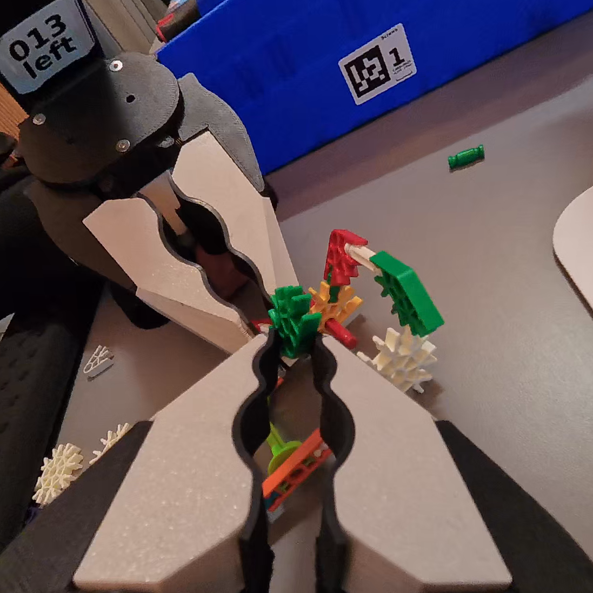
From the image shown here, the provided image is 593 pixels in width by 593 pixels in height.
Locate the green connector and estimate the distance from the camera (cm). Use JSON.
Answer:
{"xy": [292, 320], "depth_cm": 14.0}

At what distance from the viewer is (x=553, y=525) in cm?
6.6

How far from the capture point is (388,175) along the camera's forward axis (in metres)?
0.279

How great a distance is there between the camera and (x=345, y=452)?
0.311ft

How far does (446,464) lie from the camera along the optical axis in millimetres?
78

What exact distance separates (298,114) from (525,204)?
0.170 metres

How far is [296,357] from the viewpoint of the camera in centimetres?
14.3

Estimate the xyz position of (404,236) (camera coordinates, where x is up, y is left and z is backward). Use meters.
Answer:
(0.027, -0.057, -0.237)

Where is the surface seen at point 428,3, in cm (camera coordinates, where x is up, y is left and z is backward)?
(15.3, -7.2, -27.4)

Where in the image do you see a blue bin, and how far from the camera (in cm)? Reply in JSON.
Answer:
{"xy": [423, 0], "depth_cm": 27.2}

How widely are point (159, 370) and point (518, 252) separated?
210 millimetres

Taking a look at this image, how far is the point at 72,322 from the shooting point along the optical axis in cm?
35.0

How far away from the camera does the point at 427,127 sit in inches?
11.41

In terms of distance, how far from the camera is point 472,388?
16.3 centimetres
